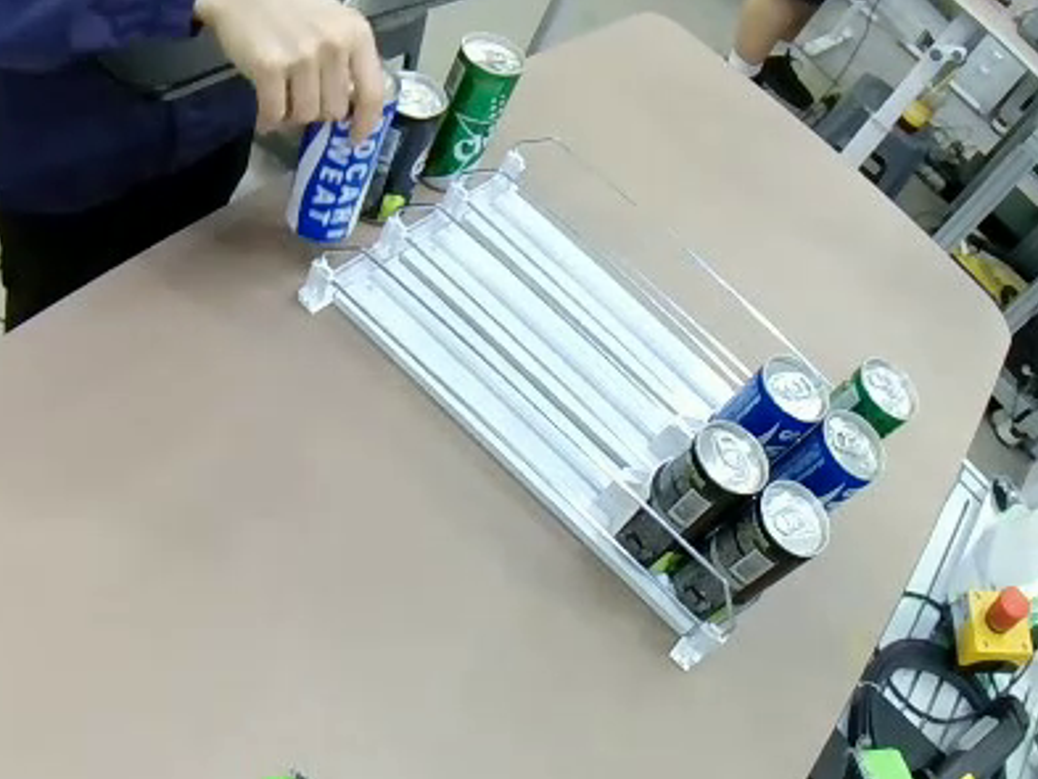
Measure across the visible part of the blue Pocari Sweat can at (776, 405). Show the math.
Actual span ≈ 5.1 cm
Edges: (750, 379), (806, 435)
Span in pixels = √((806 - 750)² + (435 - 379)²) = 79 px
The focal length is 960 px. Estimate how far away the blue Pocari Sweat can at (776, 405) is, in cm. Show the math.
Depth = focal length × actual span / span in pixels = 960 × 5.1 / 79 = 62.0 cm
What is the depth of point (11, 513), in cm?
51.7
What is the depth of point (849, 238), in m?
0.969
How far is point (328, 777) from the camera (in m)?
0.522
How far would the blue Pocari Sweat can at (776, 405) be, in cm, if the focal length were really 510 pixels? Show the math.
Depth = focal length × actual span / span in pixels = 510 × 5.1 / 79 = 32.9 cm
